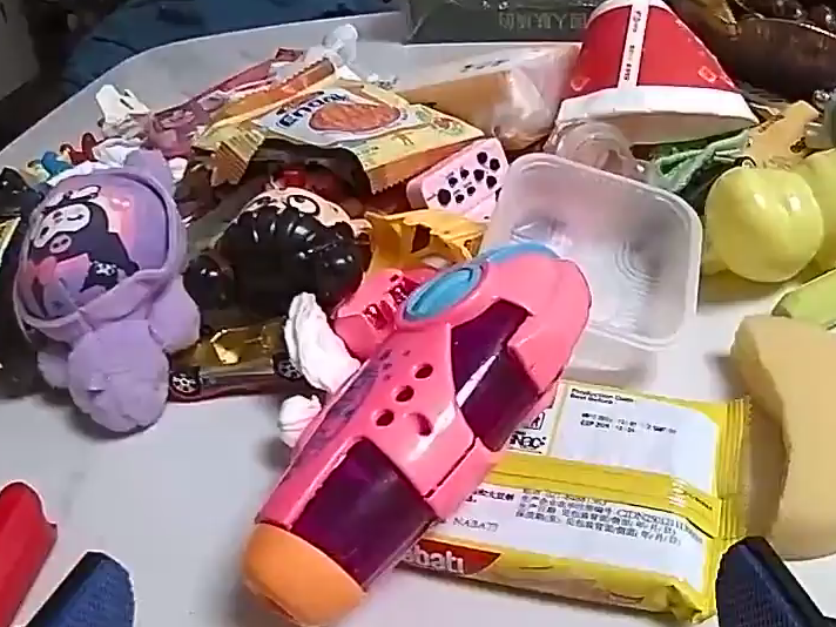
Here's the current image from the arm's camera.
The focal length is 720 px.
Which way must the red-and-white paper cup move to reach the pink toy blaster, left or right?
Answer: left
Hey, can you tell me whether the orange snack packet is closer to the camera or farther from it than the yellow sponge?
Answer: farther
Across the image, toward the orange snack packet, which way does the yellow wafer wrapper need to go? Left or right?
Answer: left
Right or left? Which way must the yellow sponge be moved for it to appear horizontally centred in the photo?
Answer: left
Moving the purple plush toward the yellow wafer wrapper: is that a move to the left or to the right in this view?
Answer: right
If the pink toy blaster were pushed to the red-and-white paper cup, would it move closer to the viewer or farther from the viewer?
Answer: farther
